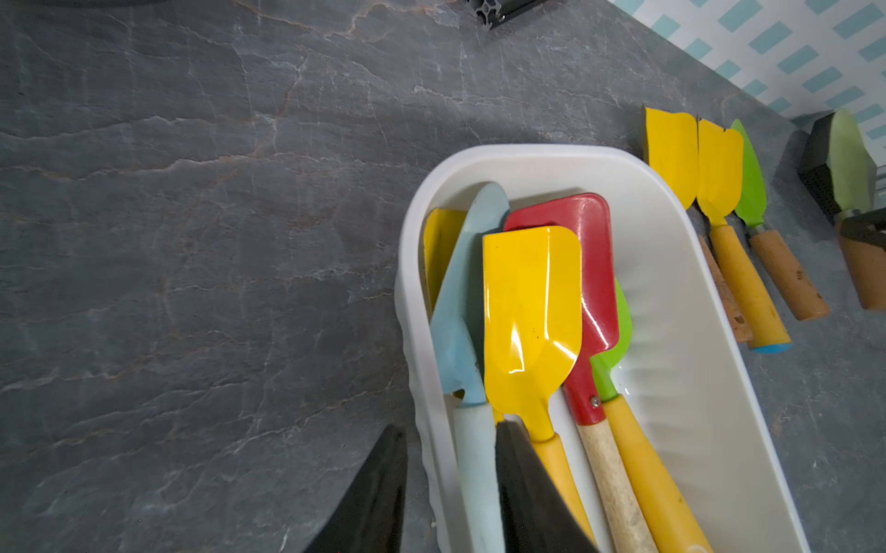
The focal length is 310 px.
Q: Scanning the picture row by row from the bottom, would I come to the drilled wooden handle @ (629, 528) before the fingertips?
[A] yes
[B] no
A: [A]
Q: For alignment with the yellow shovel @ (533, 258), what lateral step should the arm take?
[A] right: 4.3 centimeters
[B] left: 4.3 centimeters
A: [A]
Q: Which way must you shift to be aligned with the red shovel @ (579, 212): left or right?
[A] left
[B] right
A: [B]
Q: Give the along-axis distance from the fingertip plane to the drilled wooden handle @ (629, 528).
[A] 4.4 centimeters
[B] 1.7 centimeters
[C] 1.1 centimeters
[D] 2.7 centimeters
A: [D]
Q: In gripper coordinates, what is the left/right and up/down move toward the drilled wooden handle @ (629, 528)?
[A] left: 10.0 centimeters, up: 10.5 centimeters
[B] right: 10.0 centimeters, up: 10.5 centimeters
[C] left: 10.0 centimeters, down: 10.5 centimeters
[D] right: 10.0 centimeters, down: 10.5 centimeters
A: [D]
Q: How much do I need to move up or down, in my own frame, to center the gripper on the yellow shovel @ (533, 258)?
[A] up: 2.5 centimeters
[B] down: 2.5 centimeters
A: [A]
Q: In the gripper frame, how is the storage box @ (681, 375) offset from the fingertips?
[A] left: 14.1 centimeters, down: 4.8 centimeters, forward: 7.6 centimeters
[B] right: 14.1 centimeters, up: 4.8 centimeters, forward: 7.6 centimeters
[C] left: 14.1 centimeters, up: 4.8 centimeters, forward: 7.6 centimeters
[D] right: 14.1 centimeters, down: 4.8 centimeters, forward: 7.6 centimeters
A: [D]
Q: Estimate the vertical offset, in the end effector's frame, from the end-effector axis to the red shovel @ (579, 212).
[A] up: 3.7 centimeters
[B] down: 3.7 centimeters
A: [A]
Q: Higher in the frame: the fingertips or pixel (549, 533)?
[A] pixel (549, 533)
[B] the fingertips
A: [B]
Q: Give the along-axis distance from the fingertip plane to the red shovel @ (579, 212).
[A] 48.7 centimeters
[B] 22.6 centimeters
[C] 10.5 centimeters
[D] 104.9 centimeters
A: [C]
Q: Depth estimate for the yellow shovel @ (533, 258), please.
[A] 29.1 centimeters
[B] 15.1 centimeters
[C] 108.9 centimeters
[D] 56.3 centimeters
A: [B]
